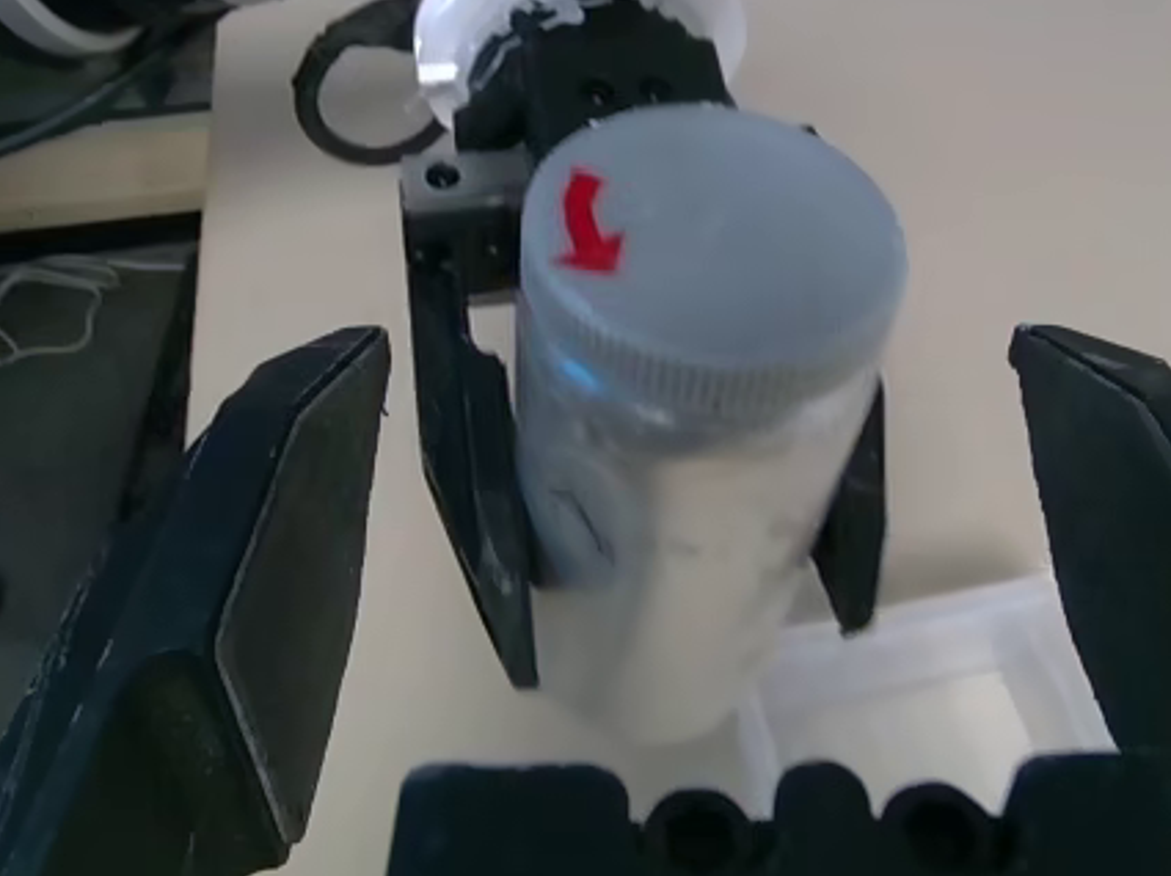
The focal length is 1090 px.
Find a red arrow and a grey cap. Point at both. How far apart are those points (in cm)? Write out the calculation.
Red arrow: at (591, 249), depth ≈ 13.8 cm
Grey cap: at (714, 260), depth ≈ 13.5 cm
Difference in the image plane ≈ 1.5 cm
Depth difference = 13.8 − 13.5 = 0.3 cm
Straight-line distance = √(difference in the image plane² + depth difference²) = √(1.5² + 0.3²) = 1.5 cm
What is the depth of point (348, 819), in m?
0.293
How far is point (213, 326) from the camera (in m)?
0.404
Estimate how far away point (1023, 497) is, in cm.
37.4
